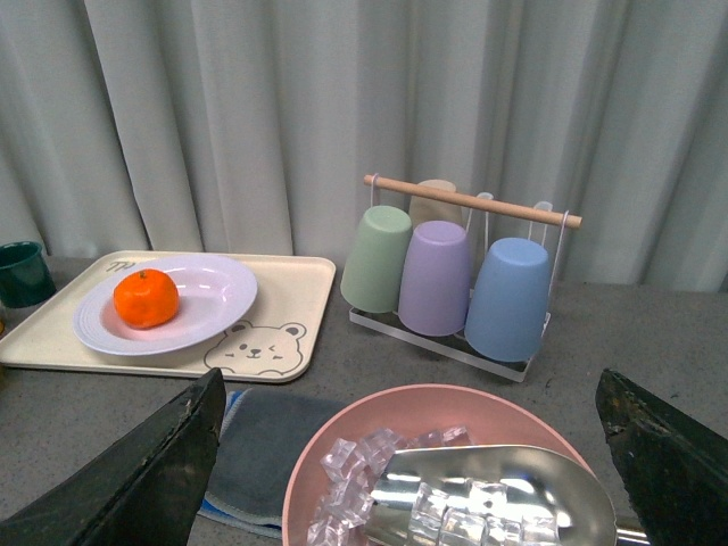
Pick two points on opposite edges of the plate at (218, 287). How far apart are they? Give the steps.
Real size ~ 22.3 cm
Edge pixels: (73, 321), (256, 288)
Size in the image = sqrt((256 - 73)**2 + (321 - 288)**2) = 186 px
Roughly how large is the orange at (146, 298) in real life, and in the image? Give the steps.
Real size ~ 7.2 cm
Edge pixels: (133, 273), (159, 324)
Size in the image = sqrt((159 - 133)**2 + (324 - 273)**2) = 57 px
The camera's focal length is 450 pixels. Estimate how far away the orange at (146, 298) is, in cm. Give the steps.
Distance from the camera = focal length * real size / size in the image = 450 * 7.2 / 57 = 56.8 cm
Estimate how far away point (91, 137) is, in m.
0.637
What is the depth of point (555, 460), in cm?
28.6
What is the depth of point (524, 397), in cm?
48.1
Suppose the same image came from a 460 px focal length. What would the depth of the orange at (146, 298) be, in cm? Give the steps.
Distance from the camera = focal length * real size / size in the image = 460 * 7.2 / 57 = 58.1 cm
